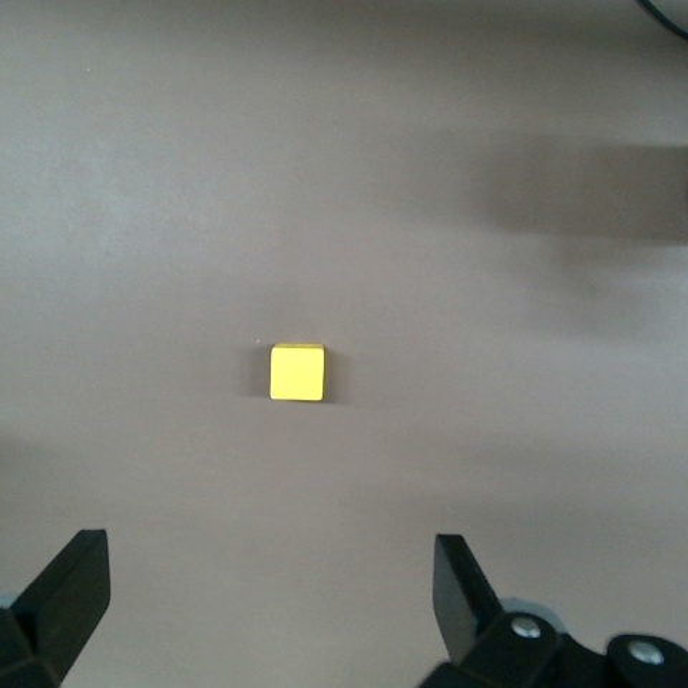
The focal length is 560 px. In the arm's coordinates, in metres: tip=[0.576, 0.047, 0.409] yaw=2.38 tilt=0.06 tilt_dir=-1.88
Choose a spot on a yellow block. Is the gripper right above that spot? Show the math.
Yellow block: at (298, 364)
Spot straight below the gripper: (308, 386)
Gap right in the image ≈ -0.009 m
Gap up in the image ≈ 0.020 m
Image right, in the arm's axes = (cos(yaw), sin(yaw)) = (cos(2.38), sin(2.38)) = (-0.724, 0.690)
Image up, in the arm's axes = (-sin(yaw), cos(yaw)) = (-0.690, -0.724)
Move = gap right × image right + gap up × image up = -0.009 × (-0.724, 0.690) + 0.020 × (-0.690, -0.724) = (-0.007, -0.021) m
Target = tip + move = (0.576, 0.047) + (-0.007, -0.021) = (0.569, 0.026) m
Length of the move = √((-0.007)² + (-0.021)²) = 0.022 m
Lined up (within 0.02 m)? 0.022 ≥ 0.02, so no
